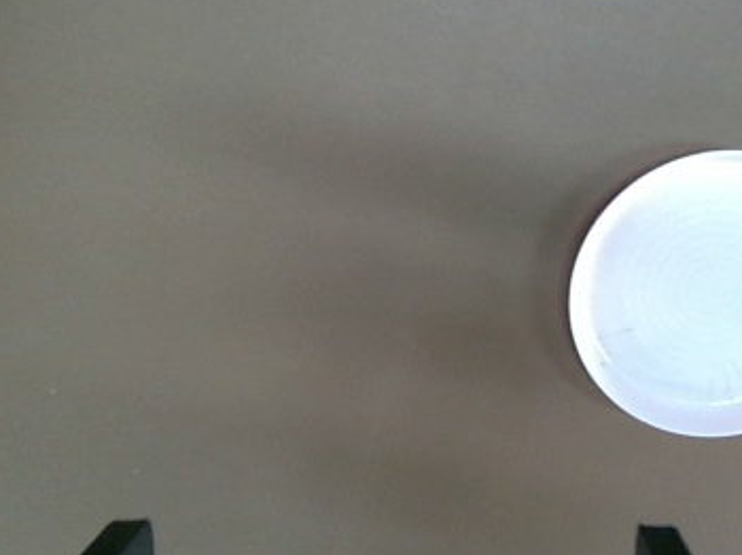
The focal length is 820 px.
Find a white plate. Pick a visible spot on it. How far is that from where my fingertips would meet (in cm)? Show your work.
Where the fingertips would meet: pixel (402, 545), depth ≈ 16.4 cm
White plate: pixel (721, 284), depth ≈ 51.9 cm
Ahead = object depth − fingertip depth = 51.9 − 16.4 = 35.5 cm
Right of the fingertips ≈ 17.9 cm
Down from the fingertips ≈ -3.6 cm
Straight-line distance = √(ahead² + right² + down²) = √(35.5² + 17.9² + (-3.6)²) = 39.9 cm
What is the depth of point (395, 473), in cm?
56.8
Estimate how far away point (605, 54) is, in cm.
49.1
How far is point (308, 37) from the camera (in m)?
0.494
